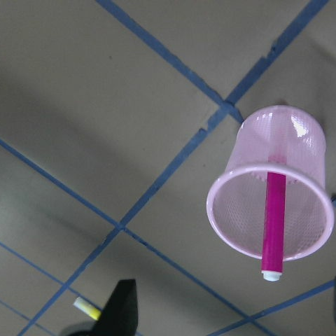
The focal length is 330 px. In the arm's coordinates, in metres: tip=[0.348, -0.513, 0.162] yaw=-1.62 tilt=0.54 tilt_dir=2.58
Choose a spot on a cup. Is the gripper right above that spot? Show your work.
Cup: at (292, 136)
Spot straight below the gripper: (264, 171)
Offset right in the image ~ 0.017 m
Offset up in the image ~ 0.023 m
Image right, in the arm's axes = (cos(yaw), sin(yaw)) = (cos(-1.62), sin(-1.62)) = (-0.049, -0.999)
Image up, in the arm's axes = (-sin(yaw), cos(yaw)) = (0.999, -0.049)
Move = offset right * image right + offset up * image up = 0.017 * (-0.049, -0.999) + 0.023 * (0.999, -0.049) = (0.022, -0.018) m
Goal = tip + move = (0.348, -0.513) + (0.022, -0.018) = (0.370, -0.531) m
Distance to move = sqrt(0.022**2 + (-0.018)**2) = 0.028 m
Lined up (within 0.02 m)? 0.028 >= 0.02, so no
